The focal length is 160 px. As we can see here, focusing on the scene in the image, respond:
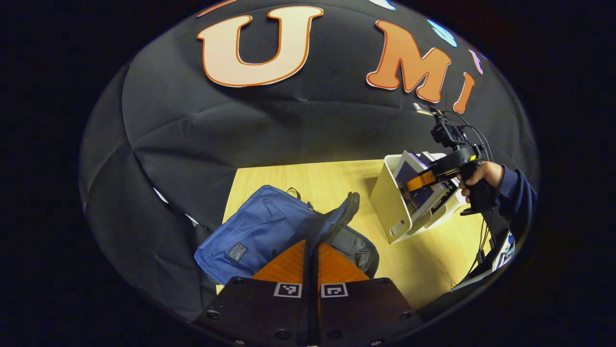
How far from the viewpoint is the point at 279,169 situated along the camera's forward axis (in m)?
0.63

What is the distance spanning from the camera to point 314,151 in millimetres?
585

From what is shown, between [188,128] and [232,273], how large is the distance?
0.47m

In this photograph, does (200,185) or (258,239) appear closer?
(258,239)

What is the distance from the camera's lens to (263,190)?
0.42 metres

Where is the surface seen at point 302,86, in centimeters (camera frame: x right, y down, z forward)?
(-1.5, -27.3, 34.4)

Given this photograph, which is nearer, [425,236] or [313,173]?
[425,236]

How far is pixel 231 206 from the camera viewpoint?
49.3 cm

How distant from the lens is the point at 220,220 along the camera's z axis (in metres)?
0.75

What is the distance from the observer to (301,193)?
0.55 metres

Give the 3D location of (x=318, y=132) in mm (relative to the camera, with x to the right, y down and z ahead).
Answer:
(36, -176, 505)

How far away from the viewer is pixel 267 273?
8.0 cm

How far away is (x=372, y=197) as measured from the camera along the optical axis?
1.675ft

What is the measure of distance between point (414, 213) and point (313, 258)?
352 mm

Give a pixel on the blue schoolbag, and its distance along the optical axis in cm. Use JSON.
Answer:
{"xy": [255, 231], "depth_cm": 33.4}

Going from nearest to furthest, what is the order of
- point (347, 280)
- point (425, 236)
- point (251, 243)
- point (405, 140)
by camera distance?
point (347, 280) → point (251, 243) → point (425, 236) → point (405, 140)

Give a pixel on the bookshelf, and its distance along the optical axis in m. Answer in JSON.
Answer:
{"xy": [387, 193], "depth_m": 0.414}

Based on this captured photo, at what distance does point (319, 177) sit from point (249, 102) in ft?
1.32

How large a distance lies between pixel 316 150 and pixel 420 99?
467 mm

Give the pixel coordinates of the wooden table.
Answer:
(433, 260)
